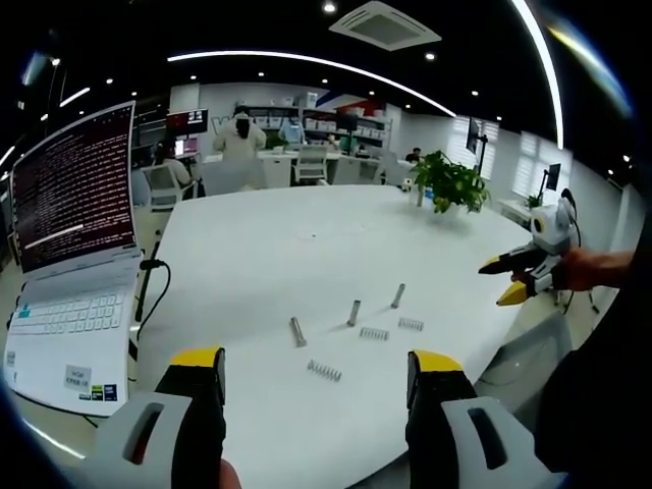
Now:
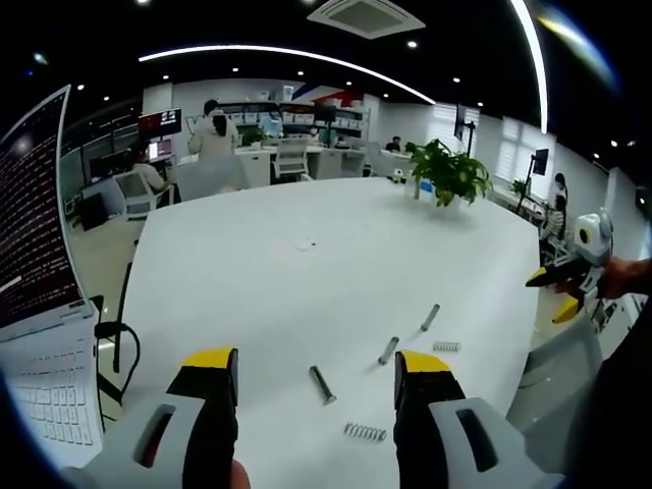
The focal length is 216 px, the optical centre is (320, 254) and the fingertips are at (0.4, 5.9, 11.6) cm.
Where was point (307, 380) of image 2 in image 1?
[286, 328]
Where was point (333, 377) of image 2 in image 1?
[308, 328]
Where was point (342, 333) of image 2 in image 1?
[323, 300]
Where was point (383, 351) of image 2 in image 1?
[350, 316]
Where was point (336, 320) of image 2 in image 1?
[320, 291]
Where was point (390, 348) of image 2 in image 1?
[354, 313]
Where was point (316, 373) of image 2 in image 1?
[294, 323]
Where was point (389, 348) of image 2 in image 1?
[353, 313]
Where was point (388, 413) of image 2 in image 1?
[347, 361]
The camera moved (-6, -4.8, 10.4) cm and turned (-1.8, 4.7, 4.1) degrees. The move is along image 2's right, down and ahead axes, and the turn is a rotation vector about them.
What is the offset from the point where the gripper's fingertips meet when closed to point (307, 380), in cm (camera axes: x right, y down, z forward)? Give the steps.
In image 1: (286, 328)
Lens distortion: too large to triangulate
Depth by eye ≈ 26.0 cm
Right of the camera ≈ -1.9 cm
Down from the camera ≈ 17.2 cm
From the fingertips = (right, down, depth) - fingertips = (-1.9, 17.2, 26.0) - (0.4, 5.9, 11.6) = (-2.3, 11.3, 14.4) cm
If I closed now, would that point be between the fingertips? no
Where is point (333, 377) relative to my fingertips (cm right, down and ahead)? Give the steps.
In image 1: (308, 328)
Lens distortion: too large to triangulate
Depth by eye ≈ 26.7 cm
Right of the camera ≈ 1.7 cm
Down from the camera ≈ 17.1 cm
From the fingertips = (right, down, depth) - fingertips = (1.7, 17.1, 26.7) - (0.4, 5.9, 11.6) = (1.3, 11.2, 15.1) cm
If I closed now, would that point be between the fingertips? no
